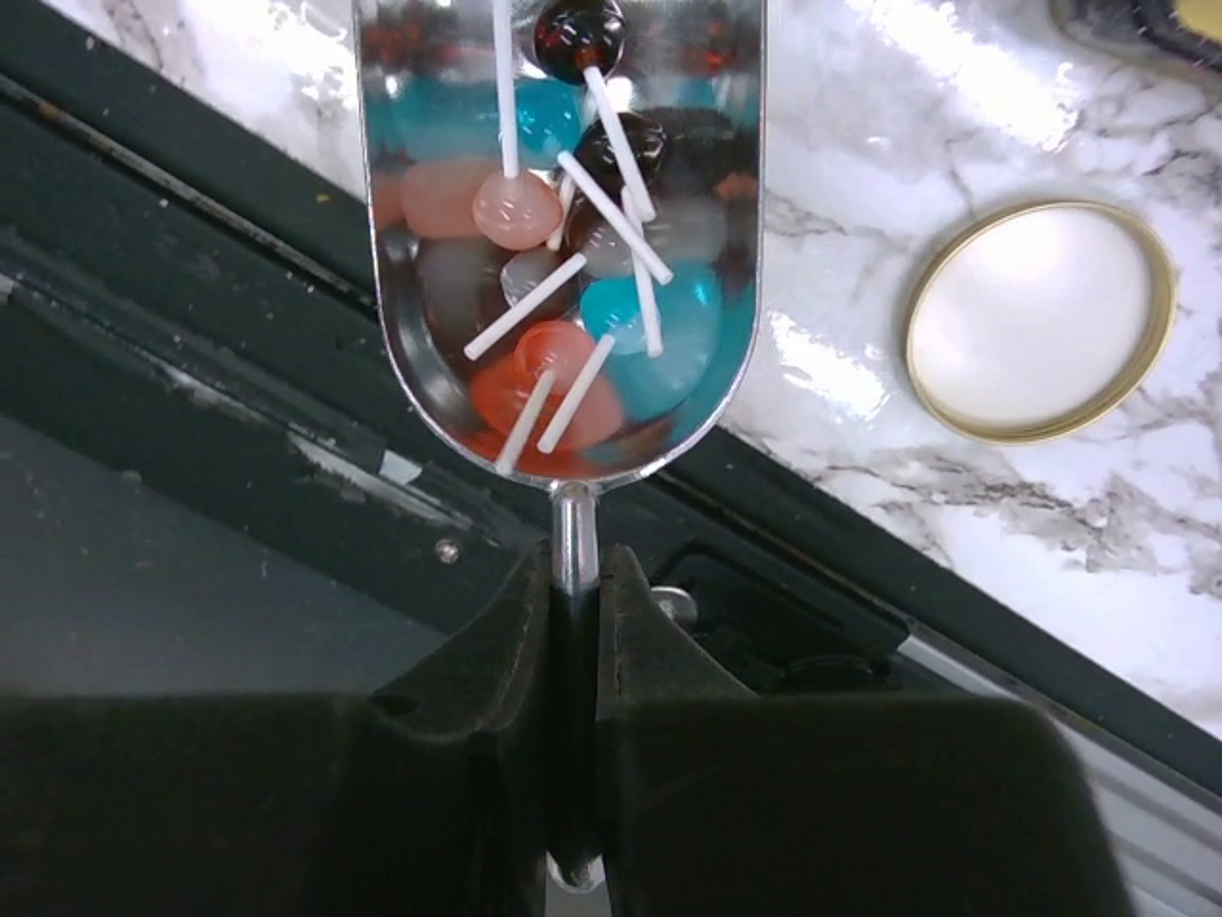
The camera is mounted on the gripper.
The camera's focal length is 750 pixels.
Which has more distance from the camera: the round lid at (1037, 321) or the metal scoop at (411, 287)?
the round lid
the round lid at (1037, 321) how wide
8.9 centimetres
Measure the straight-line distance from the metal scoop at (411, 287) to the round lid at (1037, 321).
23.0 centimetres
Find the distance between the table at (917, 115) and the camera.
23.0 centimetres
